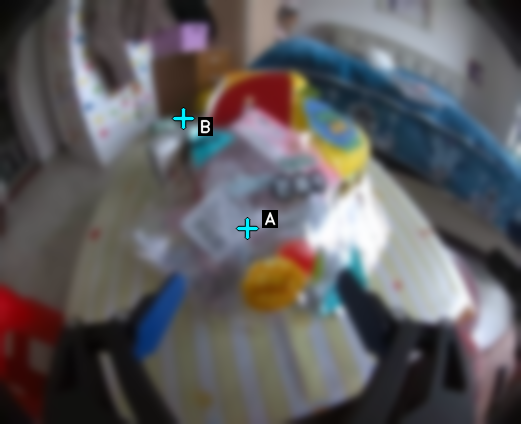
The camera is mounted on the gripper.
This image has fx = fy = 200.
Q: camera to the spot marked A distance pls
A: 12.2 cm.
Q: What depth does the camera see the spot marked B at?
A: 127.0 cm.
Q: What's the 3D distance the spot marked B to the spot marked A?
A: 148.3 cm.
